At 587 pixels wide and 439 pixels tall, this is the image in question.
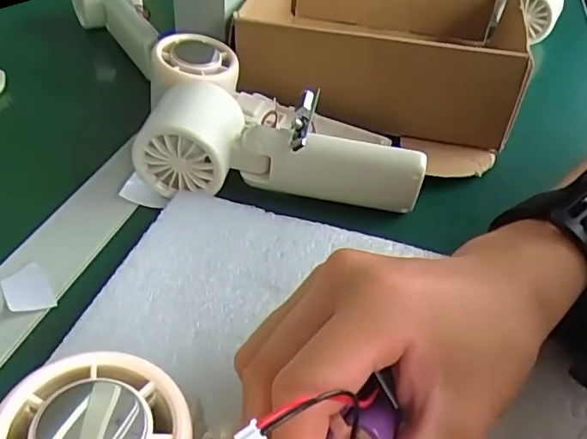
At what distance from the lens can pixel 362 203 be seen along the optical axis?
32.9cm

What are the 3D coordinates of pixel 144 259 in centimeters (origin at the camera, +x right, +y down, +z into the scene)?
(-7.6, 2.0, 27.9)

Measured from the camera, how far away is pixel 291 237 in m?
0.297

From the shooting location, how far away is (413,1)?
46.3cm

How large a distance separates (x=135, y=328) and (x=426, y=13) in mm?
396

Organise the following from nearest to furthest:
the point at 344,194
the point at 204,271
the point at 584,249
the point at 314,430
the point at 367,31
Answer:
the point at 314,430, the point at 584,249, the point at 204,271, the point at 344,194, the point at 367,31

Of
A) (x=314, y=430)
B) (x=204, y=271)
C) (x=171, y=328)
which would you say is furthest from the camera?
(x=204, y=271)

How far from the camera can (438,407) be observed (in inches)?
6.62

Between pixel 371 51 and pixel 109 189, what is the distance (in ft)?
0.632

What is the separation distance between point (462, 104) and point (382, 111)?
0.058m

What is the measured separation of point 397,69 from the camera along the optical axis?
14.50 inches

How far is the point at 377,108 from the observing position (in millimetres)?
413

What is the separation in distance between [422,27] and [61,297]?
42.5 cm

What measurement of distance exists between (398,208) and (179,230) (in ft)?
0.424

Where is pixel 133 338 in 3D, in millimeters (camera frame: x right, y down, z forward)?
(-71, 53, 242)

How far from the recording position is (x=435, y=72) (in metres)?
0.366

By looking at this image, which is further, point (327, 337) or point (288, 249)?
point (288, 249)

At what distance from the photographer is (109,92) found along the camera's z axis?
54.6 cm

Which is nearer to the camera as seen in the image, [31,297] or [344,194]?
[31,297]

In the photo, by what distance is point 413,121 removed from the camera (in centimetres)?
42.2

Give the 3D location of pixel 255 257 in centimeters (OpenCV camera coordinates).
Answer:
(-2.0, 2.0, 28.4)

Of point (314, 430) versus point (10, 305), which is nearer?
point (314, 430)

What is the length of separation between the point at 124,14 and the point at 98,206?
20.4cm
